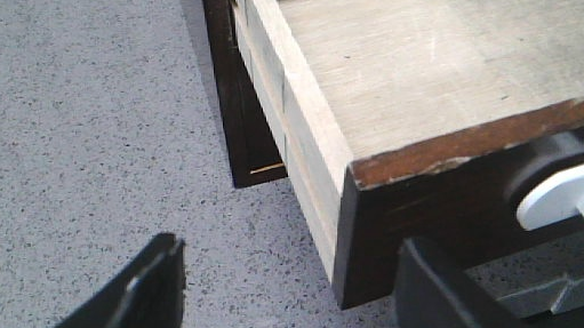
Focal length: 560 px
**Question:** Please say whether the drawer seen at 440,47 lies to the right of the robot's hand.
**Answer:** Yep.

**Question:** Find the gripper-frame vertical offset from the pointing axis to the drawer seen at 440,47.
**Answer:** Around 3 mm up, I think.

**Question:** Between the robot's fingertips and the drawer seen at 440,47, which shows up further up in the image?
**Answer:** The drawer seen at 440,47 is further up in the image.

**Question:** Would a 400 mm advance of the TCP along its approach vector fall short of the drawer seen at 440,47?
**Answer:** Nope.

